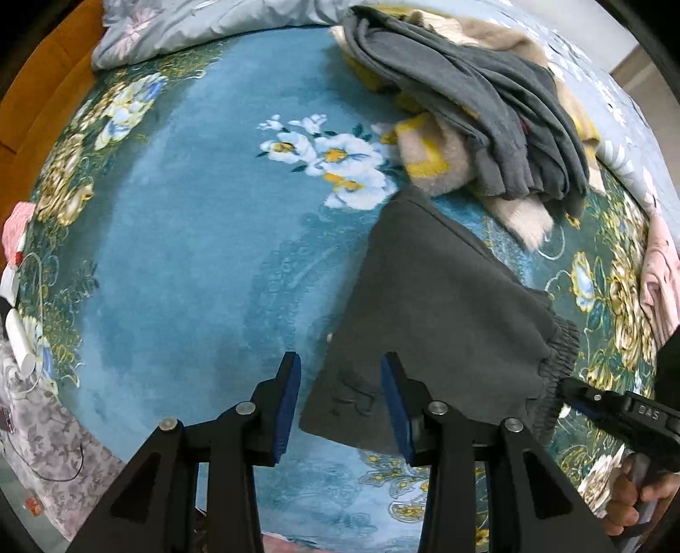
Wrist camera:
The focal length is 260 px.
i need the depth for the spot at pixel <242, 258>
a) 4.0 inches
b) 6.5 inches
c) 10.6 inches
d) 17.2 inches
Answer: c)
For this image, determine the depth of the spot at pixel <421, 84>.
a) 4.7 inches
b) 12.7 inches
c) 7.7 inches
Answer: c)
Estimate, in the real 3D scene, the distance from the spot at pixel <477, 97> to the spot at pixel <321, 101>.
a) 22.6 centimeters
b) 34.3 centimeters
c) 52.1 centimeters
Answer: a)
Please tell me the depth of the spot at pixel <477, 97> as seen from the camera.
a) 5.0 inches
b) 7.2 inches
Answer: b)
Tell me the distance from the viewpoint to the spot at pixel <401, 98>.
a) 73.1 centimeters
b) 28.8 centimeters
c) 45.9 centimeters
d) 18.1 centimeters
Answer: b)
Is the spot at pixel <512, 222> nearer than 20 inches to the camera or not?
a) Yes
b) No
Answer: a)
